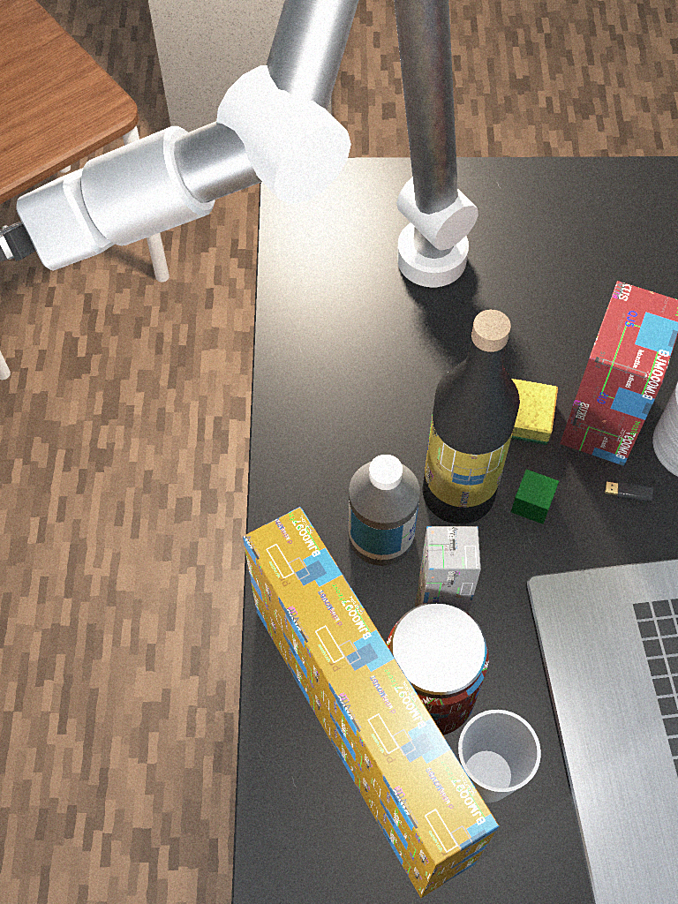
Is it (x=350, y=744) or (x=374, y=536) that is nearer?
(x=350, y=744)

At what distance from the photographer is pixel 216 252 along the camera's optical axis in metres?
2.392

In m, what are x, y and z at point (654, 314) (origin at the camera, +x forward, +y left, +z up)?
(1.092, -0.302, 0.131)

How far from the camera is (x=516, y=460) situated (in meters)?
1.206

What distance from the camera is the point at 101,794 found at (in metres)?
1.863

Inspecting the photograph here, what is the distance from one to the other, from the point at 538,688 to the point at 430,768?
24.8 cm

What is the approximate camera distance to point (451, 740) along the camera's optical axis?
1.065 meters

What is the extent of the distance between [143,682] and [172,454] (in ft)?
1.459

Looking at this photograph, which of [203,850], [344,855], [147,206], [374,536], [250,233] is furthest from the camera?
[250,233]

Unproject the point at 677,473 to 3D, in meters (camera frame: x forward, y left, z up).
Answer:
(1.192, -0.354, -0.023)

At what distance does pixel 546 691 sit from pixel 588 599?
101 millimetres

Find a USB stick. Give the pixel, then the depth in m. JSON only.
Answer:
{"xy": [630, 491], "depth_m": 1.178}

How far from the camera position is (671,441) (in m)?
1.165

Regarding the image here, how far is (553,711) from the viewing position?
107.3cm

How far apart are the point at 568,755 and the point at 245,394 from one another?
1.304m

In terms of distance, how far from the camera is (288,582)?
945 mm

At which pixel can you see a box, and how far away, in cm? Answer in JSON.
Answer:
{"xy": [622, 372], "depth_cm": 106.7}

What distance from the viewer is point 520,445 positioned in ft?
3.984

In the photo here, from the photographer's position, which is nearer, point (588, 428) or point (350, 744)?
point (350, 744)
